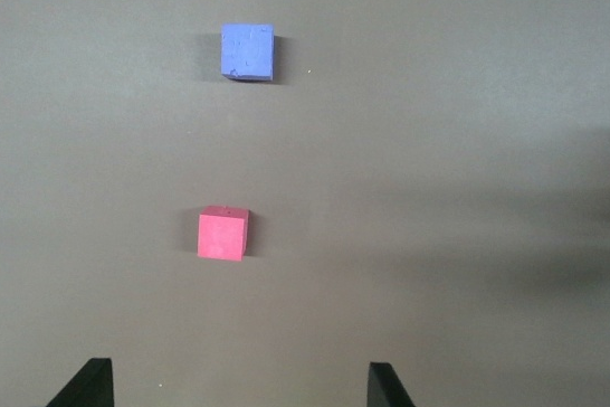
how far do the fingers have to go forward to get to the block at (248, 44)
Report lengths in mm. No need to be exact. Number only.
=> 376
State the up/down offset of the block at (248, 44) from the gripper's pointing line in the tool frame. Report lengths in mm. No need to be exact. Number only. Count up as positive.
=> 244
